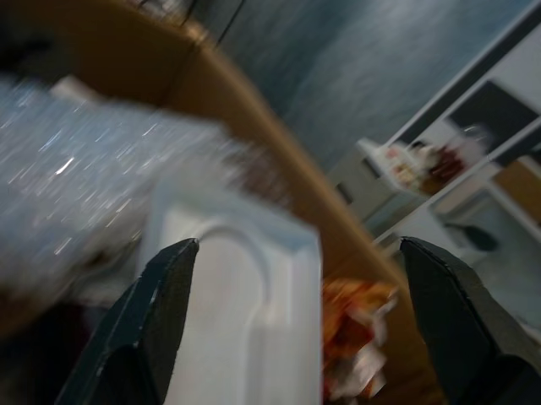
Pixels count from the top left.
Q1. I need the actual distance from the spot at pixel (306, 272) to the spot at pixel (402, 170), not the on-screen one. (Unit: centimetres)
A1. Around 104.4 cm.

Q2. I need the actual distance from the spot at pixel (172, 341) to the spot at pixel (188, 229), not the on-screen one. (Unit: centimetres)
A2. Around 7.0 cm.

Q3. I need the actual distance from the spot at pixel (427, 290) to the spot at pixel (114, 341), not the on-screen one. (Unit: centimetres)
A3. Around 7.7 cm.

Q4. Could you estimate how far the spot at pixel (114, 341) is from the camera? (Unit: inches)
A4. Around 2.6 in.

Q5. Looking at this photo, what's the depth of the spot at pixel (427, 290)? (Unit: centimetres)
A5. Around 9.3 cm.

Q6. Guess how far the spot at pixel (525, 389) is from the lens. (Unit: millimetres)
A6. Around 66 mm.

